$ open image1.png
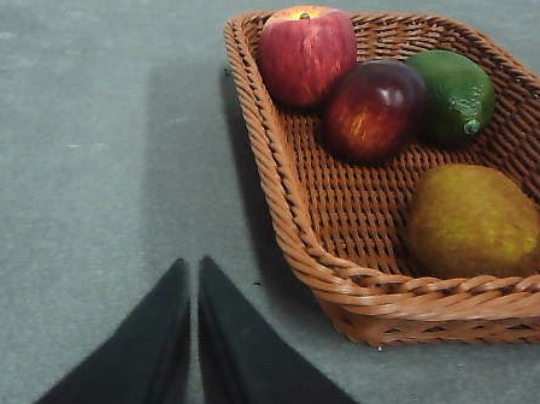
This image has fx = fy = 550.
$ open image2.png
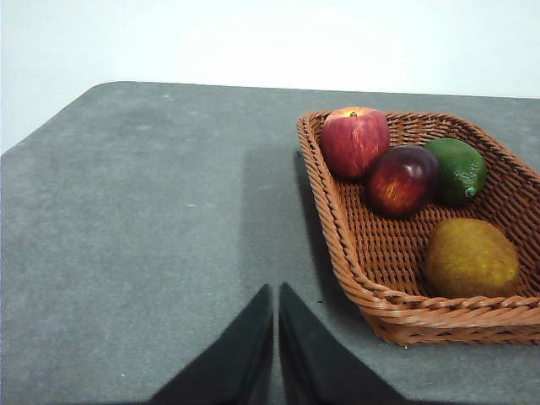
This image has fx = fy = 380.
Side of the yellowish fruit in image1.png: right.
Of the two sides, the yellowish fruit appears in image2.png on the right.
